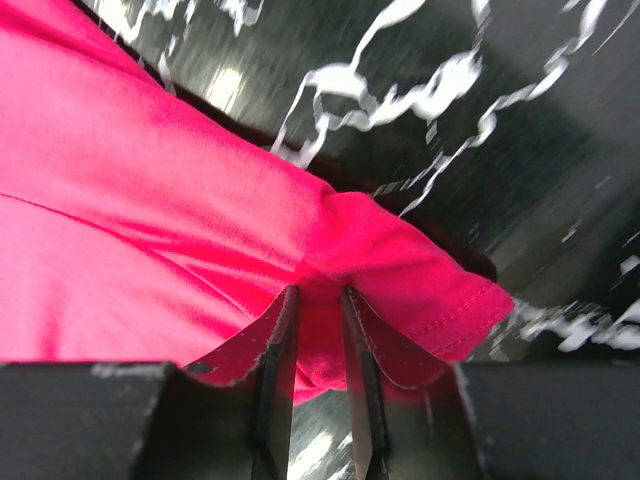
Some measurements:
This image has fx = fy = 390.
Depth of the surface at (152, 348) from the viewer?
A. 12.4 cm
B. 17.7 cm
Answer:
B.
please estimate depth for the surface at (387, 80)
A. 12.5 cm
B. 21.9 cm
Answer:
A.
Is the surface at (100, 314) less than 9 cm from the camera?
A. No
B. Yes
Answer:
A.
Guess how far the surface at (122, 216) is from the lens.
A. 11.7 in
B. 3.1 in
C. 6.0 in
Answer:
C.
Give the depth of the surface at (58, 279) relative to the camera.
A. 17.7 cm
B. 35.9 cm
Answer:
A.
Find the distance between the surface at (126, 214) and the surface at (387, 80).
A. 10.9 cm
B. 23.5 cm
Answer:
A.
